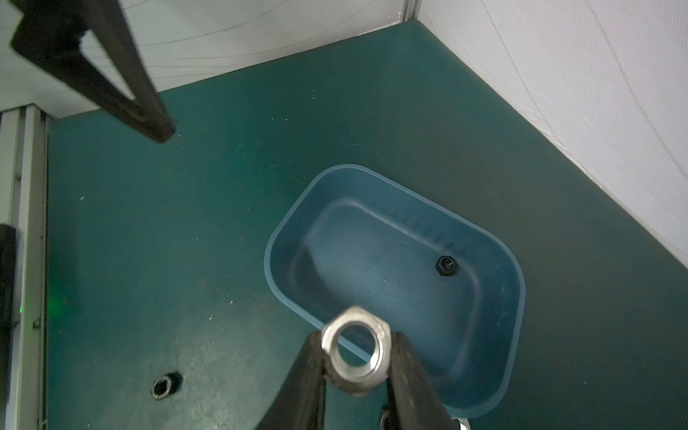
[INFO] the storage box at column 371, row 186 depth value: 12 inches.
[INFO] nearer item, the silver hex nut at column 356, row 350 vs pixel column 178, row 169: The silver hex nut at column 356, row 350.
[INFO] range to pixel column 512, row 249: 13 inches.
[INFO] sensor-to-pixel column 275, row 116 distance: 17 inches.
[INFO] pixel column 162, row 153-pixel column 224, row 276 closer to camera: Pixel column 224, row 276.
[INFO] straight-line distance the storage box at column 371, row 186 to the silver hex nut at column 356, row 350: 7 inches.
[INFO] pixel column 134, row 233 range from camera: 12 inches.
[INFO] lens-to-pixel column 136, row 321 distance: 10 inches.
